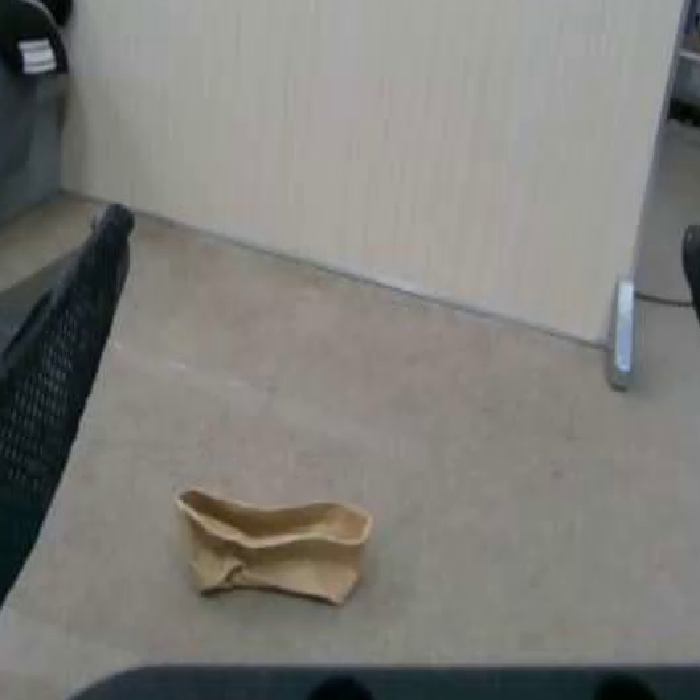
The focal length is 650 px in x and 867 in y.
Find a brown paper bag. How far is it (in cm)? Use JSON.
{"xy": [305, 549], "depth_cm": 67.4}
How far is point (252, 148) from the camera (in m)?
1.34
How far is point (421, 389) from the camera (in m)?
1.04
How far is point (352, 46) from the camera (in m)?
1.26
